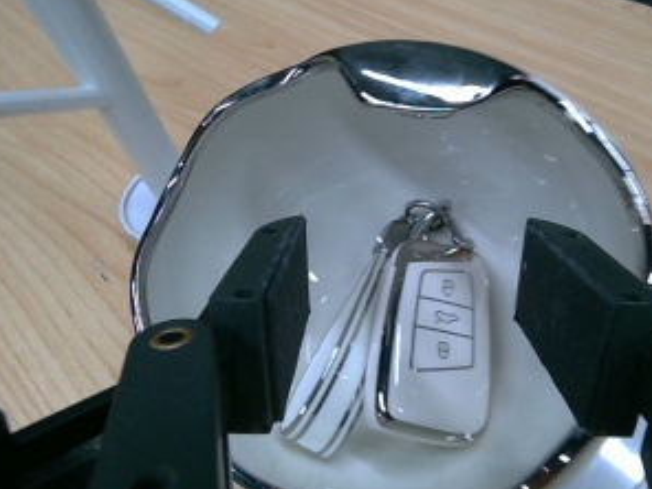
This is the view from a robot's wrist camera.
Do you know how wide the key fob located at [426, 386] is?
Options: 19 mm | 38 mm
38 mm
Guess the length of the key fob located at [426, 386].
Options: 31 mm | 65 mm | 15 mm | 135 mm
65 mm
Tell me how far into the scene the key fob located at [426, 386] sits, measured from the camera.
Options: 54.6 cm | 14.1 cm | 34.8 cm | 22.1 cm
14.1 cm
